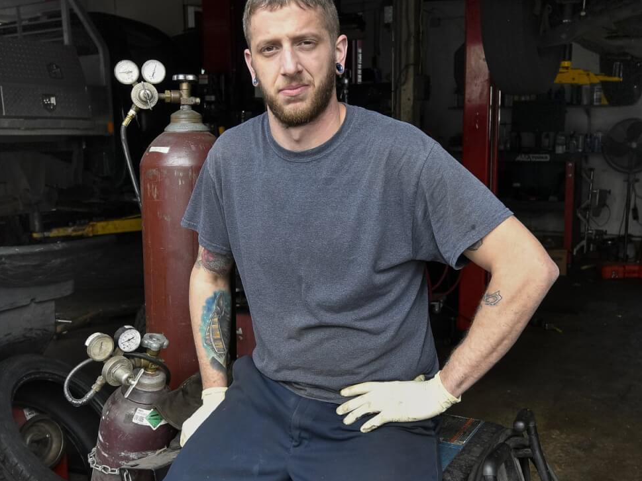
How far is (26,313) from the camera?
116 inches

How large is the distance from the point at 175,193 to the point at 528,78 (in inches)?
85.9

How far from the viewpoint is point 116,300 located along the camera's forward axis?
5406 millimetres

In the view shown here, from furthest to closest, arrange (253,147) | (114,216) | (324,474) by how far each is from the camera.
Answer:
(114,216) → (253,147) → (324,474)

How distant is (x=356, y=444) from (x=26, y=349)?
82.6 inches

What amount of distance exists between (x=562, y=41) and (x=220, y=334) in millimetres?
2468

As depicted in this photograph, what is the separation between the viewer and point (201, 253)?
1687mm

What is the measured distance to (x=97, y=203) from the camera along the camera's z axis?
4.88 metres

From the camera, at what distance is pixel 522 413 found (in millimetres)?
1471

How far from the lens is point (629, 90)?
7.11 m

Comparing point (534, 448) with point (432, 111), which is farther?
point (432, 111)

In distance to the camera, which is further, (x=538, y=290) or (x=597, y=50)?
(x=597, y=50)

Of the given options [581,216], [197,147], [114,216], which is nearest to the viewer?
[197,147]

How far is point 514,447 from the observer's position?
4.86ft

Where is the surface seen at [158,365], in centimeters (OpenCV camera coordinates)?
(-36, 28, 168)

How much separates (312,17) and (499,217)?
20.3 inches

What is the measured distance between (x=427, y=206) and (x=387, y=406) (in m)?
0.37

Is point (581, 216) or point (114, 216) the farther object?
point (581, 216)

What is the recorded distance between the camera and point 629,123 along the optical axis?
22.1 feet

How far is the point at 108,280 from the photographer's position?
15.5 feet

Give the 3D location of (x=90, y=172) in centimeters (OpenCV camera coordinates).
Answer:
(-150, -44, 496)

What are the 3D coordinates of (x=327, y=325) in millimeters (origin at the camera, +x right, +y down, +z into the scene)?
(14, 163, 1415)

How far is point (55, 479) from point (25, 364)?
0.39 meters
